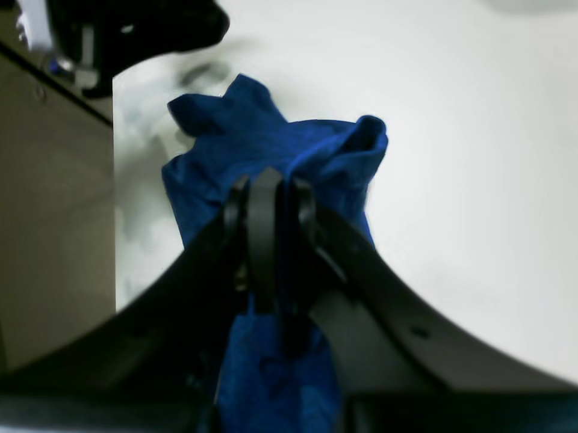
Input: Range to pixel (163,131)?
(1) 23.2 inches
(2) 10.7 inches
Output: 2
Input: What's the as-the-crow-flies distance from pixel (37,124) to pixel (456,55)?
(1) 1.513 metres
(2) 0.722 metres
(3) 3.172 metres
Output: 1
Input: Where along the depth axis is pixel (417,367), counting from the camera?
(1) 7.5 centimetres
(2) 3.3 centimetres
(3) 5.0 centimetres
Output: 3
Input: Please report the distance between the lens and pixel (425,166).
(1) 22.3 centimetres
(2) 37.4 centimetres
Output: 1
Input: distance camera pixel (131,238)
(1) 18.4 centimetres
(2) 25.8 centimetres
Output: 2
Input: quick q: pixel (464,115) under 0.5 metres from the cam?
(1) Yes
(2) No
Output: 1
